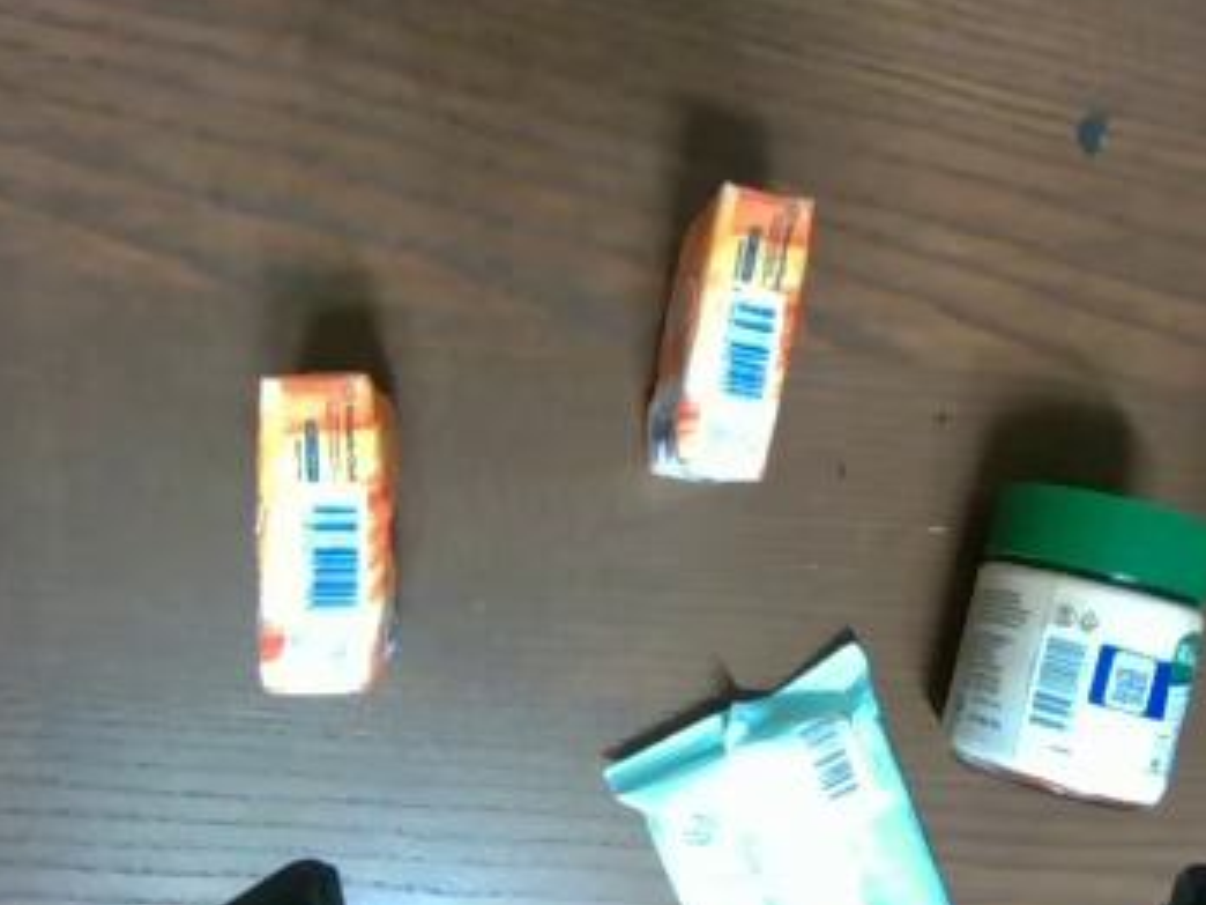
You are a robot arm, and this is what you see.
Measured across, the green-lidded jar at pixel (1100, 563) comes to 0.06 m.
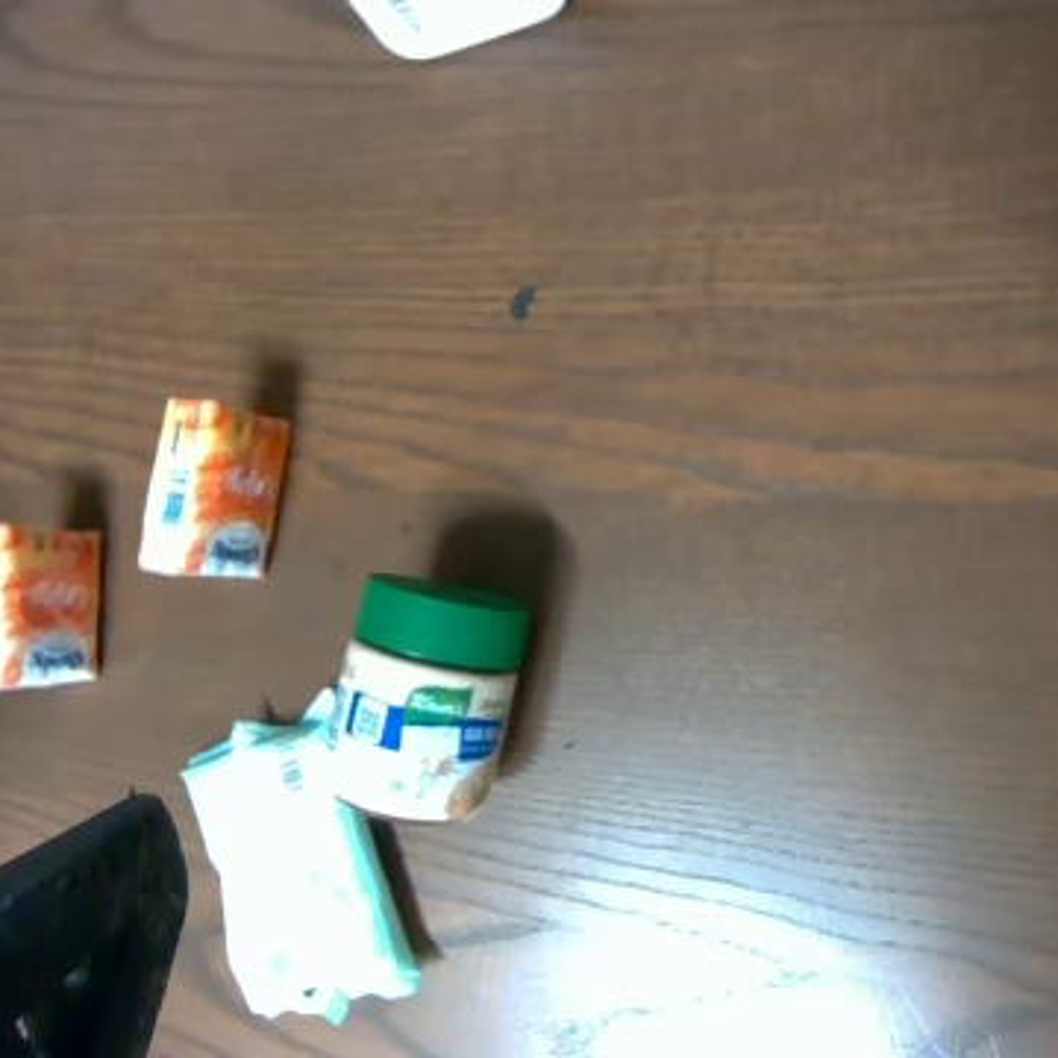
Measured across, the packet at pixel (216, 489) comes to 0.05 m.
